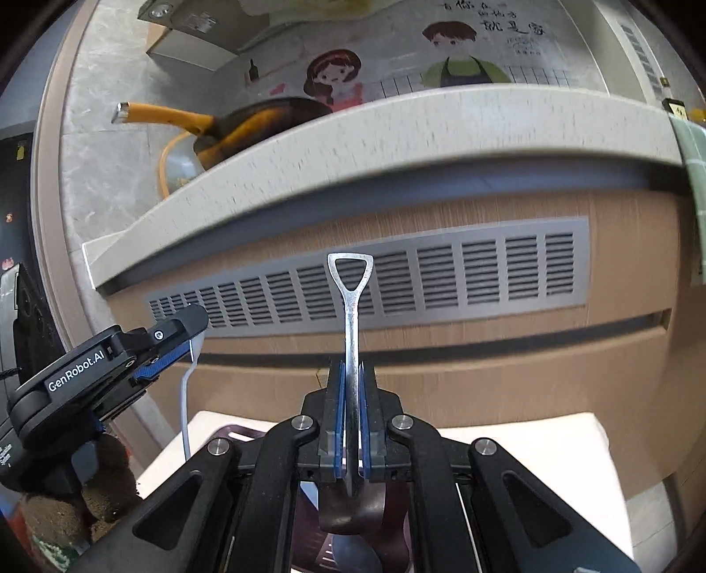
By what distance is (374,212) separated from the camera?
0.22m

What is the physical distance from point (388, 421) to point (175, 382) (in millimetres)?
497

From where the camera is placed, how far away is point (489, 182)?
0.592 feet

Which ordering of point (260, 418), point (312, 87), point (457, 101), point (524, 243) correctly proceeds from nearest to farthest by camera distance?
point (457, 101)
point (524, 243)
point (260, 418)
point (312, 87)

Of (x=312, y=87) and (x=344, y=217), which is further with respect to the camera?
(x=312, y=87)

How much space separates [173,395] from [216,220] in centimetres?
41.7

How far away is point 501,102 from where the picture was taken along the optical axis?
5.20 inches

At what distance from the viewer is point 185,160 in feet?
1.99

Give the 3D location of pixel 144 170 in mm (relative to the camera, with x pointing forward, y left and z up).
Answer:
(509, 552, 344)

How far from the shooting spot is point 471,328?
0.741 ft

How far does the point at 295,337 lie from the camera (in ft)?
0.94

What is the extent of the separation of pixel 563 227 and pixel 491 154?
0.294 feet

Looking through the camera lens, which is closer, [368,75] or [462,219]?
[462,219]

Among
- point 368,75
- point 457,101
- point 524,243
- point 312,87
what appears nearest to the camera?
point 457,101

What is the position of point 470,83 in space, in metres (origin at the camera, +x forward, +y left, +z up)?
(0.532, -0.337, 0.613)

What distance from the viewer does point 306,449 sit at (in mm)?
74

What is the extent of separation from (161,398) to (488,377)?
2.089ft

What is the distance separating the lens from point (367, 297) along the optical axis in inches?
9.62

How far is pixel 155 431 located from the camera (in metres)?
0.48

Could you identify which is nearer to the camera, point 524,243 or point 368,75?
point 524,243

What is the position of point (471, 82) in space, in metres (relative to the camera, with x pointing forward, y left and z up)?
(0.529, -0.341, 0.616)

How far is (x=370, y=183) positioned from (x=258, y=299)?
16.6 centimetres

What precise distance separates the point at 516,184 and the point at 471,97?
3.02 inches
